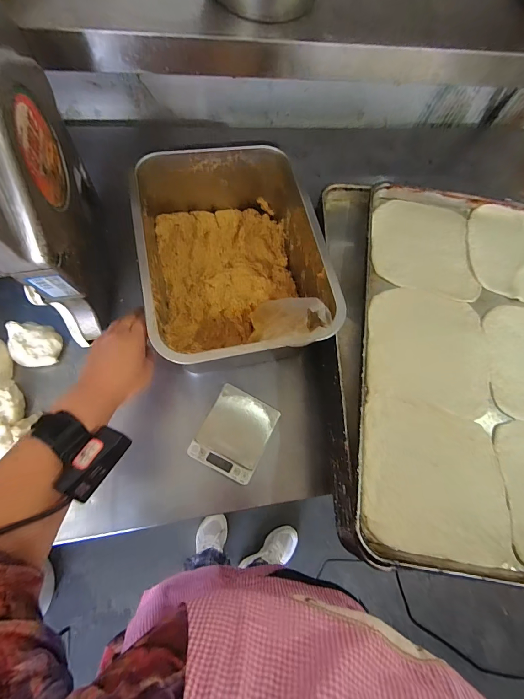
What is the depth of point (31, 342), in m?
0.488
